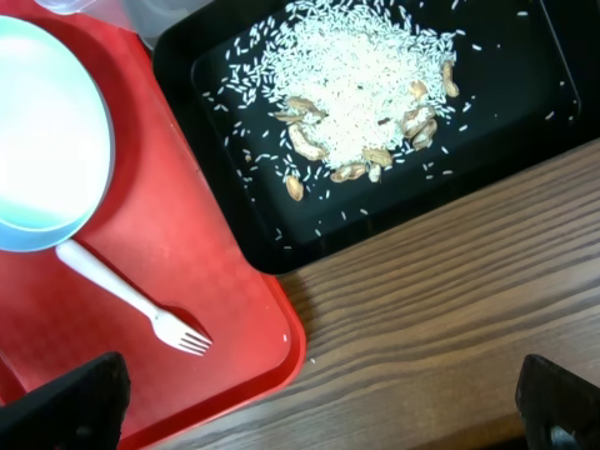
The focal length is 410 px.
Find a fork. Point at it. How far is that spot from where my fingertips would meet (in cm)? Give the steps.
Where the fingertips would meet: at (321, 372), depth ≈ 9.5 cm
Fork: at (174, 333), depth ≈ 34.7 cm
Forward = object depth - fingertip depth = 34.7 - 9.5 = 25.2 cm
Right of the fingertips ≈ -12.7 cm
Down from the fingertips ≈ 5.9 cm
Total distance = √(forward² + right² + down²) = √(25.2² + (-12.7)² + 5.9²) = 28.8 cm
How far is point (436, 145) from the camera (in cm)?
29.5
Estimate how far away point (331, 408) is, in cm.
34.6
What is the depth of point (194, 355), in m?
0.354
